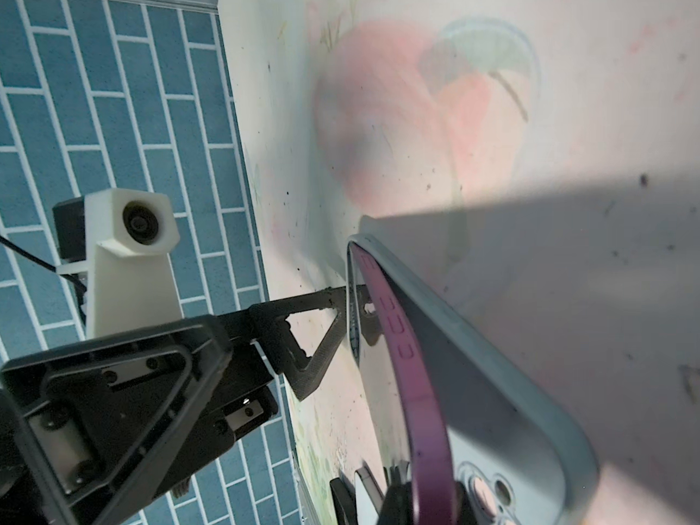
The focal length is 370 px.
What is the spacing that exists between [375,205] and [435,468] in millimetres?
128

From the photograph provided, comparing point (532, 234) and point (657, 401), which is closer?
point (657, 401)

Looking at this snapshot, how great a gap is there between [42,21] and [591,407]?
701 millimetres

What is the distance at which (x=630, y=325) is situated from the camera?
0.07 meters

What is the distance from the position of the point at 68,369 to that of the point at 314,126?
173 millimetres

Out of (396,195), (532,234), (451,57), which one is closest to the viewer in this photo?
(532,234)

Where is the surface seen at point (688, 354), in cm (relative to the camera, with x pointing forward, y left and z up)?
(5.6, -6.3, -1.6)

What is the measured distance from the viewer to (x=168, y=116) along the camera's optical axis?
609 millimetres

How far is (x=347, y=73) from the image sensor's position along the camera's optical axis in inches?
7.35

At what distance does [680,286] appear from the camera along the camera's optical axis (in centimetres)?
5.7

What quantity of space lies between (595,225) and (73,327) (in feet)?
2.29

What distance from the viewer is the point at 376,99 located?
16.1cm

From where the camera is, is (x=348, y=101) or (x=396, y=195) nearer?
(x=396, y=195)

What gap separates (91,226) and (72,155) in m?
0.47

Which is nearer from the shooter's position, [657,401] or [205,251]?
[657,401]

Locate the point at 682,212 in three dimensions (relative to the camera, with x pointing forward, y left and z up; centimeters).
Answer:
(5.6, -5.9, 0.9)

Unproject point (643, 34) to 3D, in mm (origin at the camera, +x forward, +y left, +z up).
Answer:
(59, -52, 38)

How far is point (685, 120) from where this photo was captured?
0.05 meters

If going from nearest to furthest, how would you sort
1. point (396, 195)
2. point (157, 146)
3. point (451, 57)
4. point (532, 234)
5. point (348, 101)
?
1. point (532, 234)
2. point (451, 57)
3. point (396, 195)
4. point (348, 101)
5. point (157, 146)

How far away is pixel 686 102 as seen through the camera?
0.176ft

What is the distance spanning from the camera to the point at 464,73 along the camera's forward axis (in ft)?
0.35

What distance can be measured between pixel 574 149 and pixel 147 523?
85.4 cm

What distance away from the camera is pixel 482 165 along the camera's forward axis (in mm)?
104
